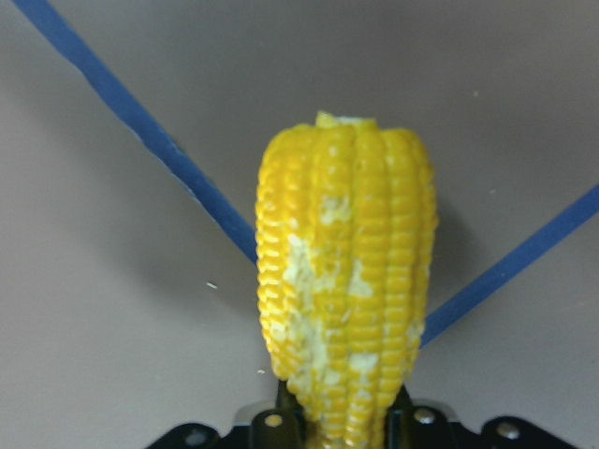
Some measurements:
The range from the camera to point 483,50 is 6.6 in.
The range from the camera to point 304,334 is 4.4 in.
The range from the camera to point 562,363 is 7.7 in.
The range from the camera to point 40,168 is 7.0 in.
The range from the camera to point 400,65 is 6.6 in.
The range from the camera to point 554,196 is 7.0 in.
